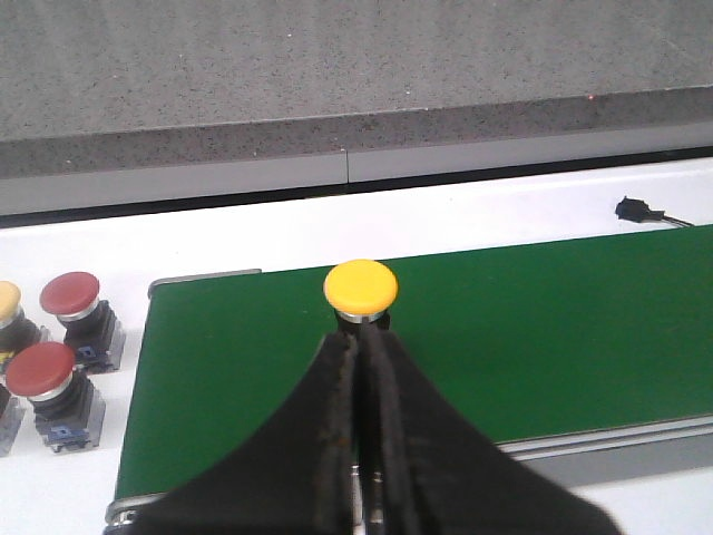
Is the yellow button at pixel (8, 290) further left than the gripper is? Yes.
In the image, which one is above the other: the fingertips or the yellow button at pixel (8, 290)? The yellow button at pixel (8, 290).
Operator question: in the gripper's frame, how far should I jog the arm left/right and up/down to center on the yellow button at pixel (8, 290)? 236 mm to the left, then 91 mm down.
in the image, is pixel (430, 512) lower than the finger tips Yes.
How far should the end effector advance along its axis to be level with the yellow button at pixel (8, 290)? 252 mm.
